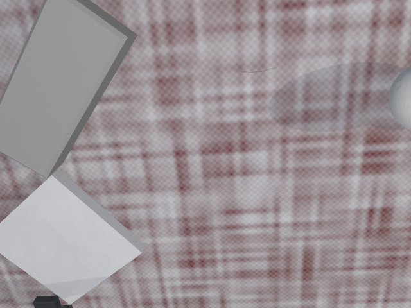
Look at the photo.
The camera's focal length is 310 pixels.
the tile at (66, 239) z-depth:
151 mm
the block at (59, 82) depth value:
110 mm
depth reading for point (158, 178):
144 mm
